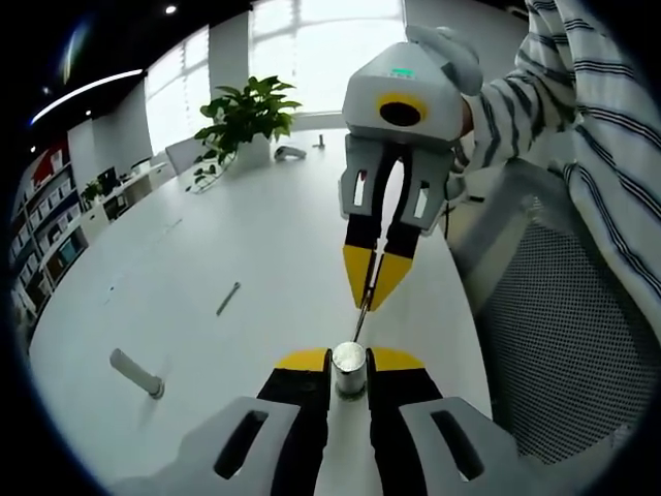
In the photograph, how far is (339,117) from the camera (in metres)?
1.997

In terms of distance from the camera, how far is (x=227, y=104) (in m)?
0.561

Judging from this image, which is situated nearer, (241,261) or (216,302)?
(216,302)

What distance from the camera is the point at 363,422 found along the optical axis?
129 mm

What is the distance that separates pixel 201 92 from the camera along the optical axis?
189.8 cm

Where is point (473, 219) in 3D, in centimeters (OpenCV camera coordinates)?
(17.3, -4.5, 25.7)

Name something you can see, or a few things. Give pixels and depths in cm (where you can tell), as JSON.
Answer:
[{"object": "grey cylinder", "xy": [136, 372]}, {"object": "potted plant", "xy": [244, 119], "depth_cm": 61.1}, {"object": "pin", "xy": [351, 368], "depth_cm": 10.9}]

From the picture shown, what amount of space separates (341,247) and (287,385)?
0.241 m

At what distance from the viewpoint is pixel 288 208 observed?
1.356 ft

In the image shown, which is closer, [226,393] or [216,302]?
[226,393]

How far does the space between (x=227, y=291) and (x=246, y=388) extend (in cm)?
12.9

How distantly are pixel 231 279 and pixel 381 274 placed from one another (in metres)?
0.205

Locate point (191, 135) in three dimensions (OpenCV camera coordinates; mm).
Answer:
(-2307, -1751, 2318)

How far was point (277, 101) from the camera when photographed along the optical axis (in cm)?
61.2

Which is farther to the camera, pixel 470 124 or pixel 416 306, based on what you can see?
pixel 416 306

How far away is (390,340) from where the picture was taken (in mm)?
188

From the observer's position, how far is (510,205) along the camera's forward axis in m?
0.206

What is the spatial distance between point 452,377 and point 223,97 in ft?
3.017
